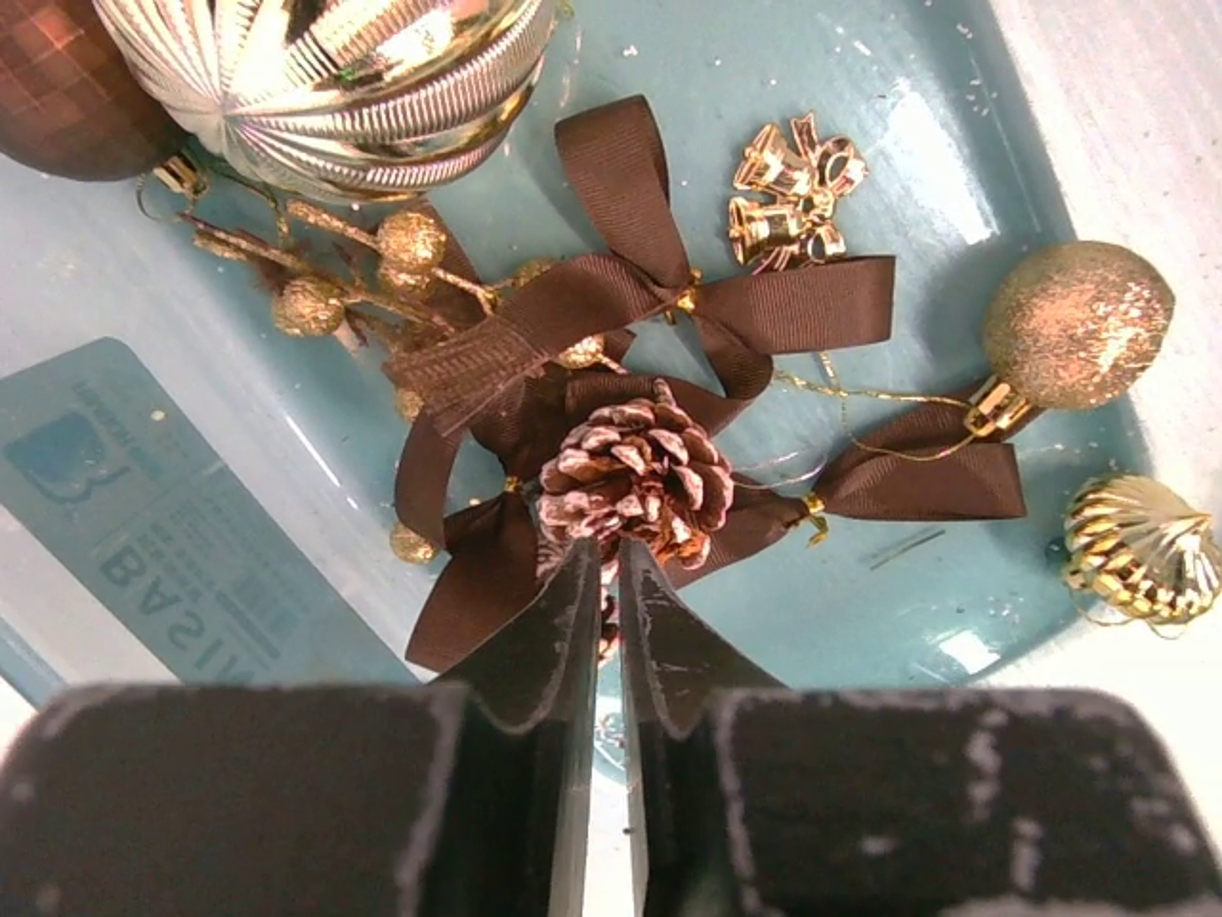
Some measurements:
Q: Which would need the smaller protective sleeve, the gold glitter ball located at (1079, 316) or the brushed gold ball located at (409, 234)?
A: the brushed gold ball
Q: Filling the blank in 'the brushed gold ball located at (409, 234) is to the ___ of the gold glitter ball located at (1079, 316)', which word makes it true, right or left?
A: left
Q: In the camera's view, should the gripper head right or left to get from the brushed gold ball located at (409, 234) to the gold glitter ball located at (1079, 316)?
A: right
